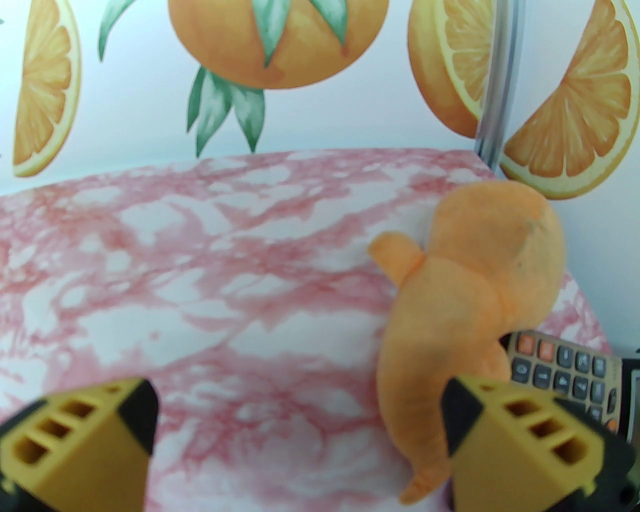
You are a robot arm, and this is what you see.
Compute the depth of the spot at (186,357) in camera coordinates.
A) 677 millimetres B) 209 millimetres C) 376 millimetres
B
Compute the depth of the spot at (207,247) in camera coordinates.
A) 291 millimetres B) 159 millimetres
A
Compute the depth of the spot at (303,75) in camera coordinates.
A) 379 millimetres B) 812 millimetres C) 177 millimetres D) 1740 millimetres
A
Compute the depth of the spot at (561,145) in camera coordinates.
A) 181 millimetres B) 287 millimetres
B
